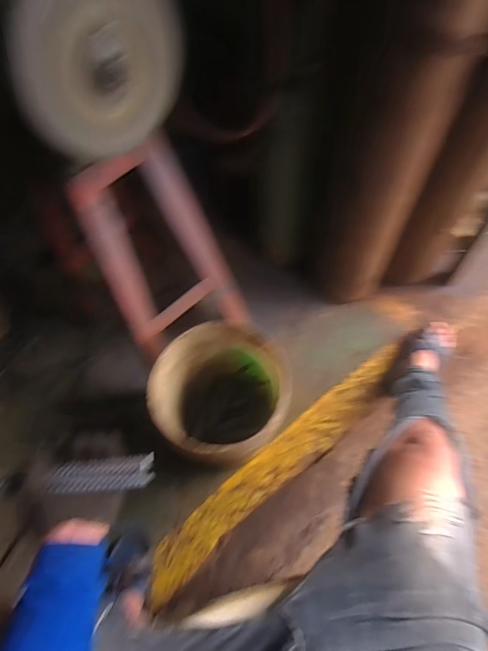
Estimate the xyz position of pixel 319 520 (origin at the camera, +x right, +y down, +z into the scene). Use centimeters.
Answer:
(20.9, 53.7, 102.9)

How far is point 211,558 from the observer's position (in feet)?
3.174

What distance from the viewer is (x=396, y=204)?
98.6 cm

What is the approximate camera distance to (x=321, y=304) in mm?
1245

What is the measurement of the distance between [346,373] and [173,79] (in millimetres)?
887

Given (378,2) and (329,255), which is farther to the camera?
(329,255)

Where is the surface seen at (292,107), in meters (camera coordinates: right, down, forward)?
(0.107, -0.480, 0.824)

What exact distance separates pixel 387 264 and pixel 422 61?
23.25 inches

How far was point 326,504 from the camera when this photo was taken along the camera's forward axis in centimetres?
105.5

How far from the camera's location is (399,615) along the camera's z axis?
450 millimetres

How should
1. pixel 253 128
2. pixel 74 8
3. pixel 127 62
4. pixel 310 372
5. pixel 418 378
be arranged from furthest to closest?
1. pixel 310 372
2. pixel 418 378
3. pixel 253 128
4. pixel 127 62
5. pixel 74 8

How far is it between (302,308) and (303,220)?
27.7 centimetres

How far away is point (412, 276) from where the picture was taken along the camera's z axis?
123.6 centimetres

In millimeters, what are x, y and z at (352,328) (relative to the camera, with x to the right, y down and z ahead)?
(344, 9, 1183)

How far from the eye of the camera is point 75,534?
1.388ft

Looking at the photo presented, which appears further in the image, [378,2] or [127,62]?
[378,2]

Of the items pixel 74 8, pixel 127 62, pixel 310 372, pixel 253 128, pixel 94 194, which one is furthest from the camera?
pixel 310 372

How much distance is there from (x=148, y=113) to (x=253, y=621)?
69.3 centimetres

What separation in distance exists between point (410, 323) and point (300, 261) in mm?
394

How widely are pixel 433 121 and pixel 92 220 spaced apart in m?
0.715

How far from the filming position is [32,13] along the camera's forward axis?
390 mm

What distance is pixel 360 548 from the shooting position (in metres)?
0.539
